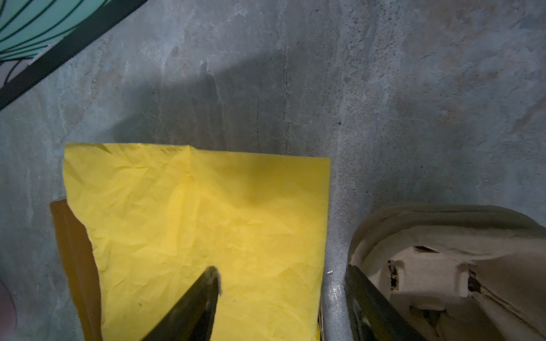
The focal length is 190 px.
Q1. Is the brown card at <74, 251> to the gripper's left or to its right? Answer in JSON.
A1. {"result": "left"}

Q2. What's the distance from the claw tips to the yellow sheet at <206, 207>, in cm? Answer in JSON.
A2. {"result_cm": 6.7}

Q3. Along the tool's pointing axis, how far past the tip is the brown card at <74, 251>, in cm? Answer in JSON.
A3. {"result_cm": 5.6}

